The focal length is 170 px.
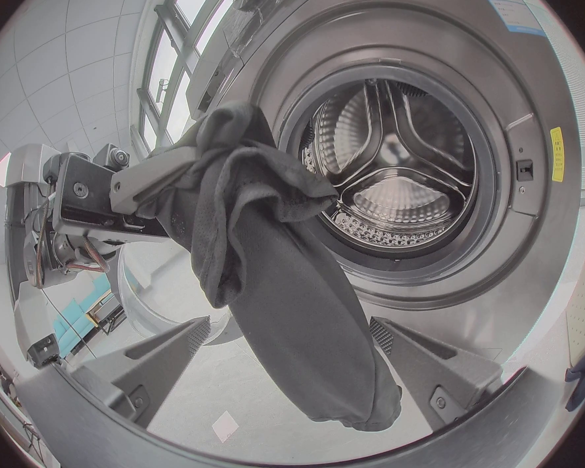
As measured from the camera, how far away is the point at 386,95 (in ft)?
1.043

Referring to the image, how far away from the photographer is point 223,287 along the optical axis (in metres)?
0.087

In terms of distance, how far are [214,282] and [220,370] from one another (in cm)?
77.9

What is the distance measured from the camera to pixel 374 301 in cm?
32.2

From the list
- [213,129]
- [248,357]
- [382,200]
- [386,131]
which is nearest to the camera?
[213,129]

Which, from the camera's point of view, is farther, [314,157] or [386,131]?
[314,157]

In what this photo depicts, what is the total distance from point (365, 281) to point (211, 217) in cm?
31.5

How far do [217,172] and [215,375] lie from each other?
32.62 inches

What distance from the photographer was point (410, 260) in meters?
0.272

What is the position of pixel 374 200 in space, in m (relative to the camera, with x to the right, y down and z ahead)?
(0.260, -0.106, 0.510)

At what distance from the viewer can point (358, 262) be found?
0.317 metres

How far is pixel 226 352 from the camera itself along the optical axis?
0.654 m

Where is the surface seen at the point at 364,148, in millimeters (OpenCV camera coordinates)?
(203, -240, 432)

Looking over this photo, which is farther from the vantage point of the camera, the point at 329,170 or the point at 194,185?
the point at 329,170

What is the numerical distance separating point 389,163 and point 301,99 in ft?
1.112

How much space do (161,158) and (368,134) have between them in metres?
0.485

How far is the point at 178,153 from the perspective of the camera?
0.084 m

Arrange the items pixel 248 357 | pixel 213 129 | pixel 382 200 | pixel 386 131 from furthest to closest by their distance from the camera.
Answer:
pixel 248 357 > pixel 382 200 > pixel 386 131 > pixel 213 129

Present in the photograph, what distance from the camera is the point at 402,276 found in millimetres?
253

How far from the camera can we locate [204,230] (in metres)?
0.082

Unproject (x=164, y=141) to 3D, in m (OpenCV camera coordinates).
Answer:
(-2.027, -1.471, 2.087)

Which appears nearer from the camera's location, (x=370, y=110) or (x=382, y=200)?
(x=370, y=110)

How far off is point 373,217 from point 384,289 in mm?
293
